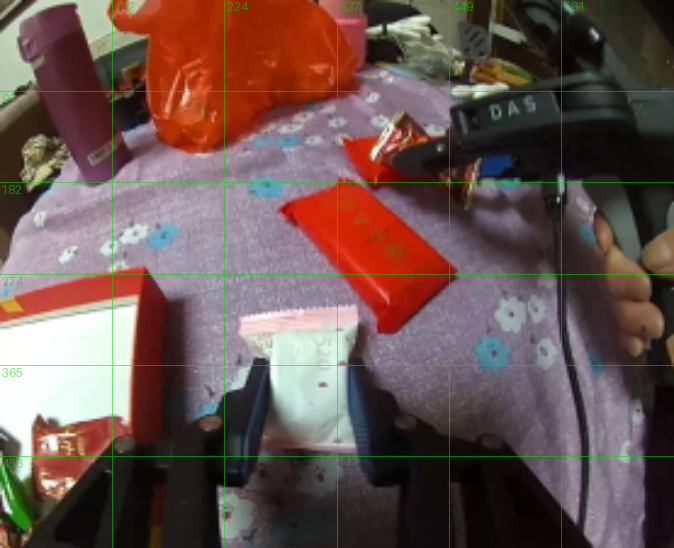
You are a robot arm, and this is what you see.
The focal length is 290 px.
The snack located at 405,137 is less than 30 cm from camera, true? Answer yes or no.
yes
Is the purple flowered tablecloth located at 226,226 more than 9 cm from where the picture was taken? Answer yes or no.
yes
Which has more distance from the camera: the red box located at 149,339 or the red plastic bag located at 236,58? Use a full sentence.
When the red plastic bag located at 236,58 and the red box located at 149,339 are compared by camera distance, the farther is the red plastic bag.
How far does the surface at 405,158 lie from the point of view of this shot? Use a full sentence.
Judging by eye, the surface at 405,158 is 16.7 cm from the camera.
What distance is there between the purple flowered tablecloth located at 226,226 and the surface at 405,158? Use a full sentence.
The direct distance between the purple flowered tablecloth located at 226,226 and the surface at 405,158 works out to 12.5 cm.
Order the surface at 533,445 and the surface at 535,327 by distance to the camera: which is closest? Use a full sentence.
When the surface at 533,445 and the surface at 535,327 are compared by distance to the camera, the closer is the surface at 533,445.
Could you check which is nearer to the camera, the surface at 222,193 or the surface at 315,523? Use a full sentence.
When the surface at 222,193 and the surface at 315,523 are compared by distance to the camera, the closer is the surface at 315,523.
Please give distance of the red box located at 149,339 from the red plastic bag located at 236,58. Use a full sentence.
The red box located at 149,339 and the red plastic bag located at 236,58 sit about 25.9 cm from each other.
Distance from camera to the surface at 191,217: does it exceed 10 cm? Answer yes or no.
yes
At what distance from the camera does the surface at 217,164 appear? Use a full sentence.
Along the camera's viewing axis, the surface at 217,164 is 20.8 cm out.
